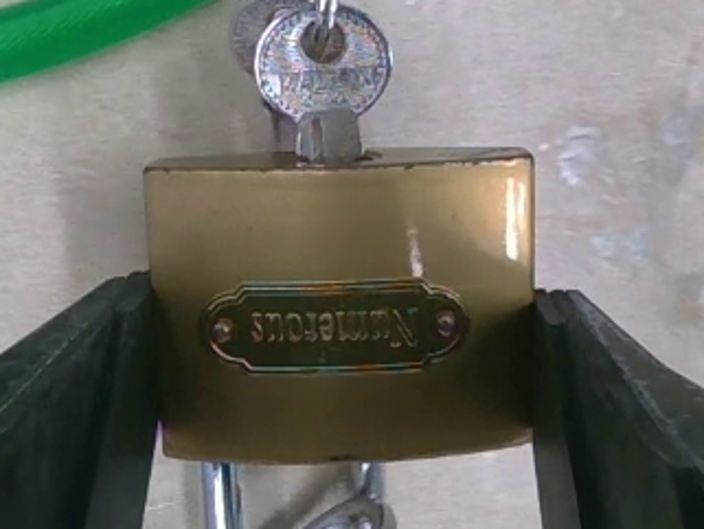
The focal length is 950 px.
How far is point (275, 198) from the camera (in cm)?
13.4
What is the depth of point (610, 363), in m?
0.10
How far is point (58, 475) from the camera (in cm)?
9.5
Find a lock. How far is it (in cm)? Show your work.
Pixel: (336, 253)
Edge pixels: (148, 214), (531, 197)
Span in pixels = √((531 - 148)² + (214 - 197)²) = 383 px
Physical span ≈ 5.5 cm
Distance from the camera = focal length × physical span / span in pixels = 950 × 5.5 / 383 = 13.6 cm
